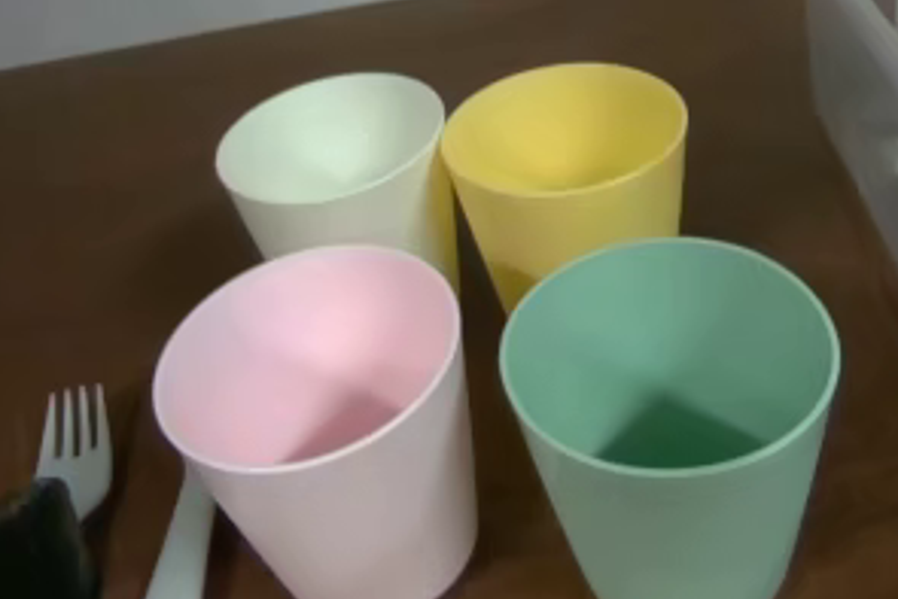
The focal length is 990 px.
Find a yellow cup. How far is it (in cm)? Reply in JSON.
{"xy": [570, 132], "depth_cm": 34.6}
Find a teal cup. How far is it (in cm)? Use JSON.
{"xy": [671, 339], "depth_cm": 26.9}
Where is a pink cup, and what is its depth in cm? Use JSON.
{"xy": [312, 360], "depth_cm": 28.3}
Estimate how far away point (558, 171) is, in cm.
35.2
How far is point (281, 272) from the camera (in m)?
0.267
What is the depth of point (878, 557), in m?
0.268
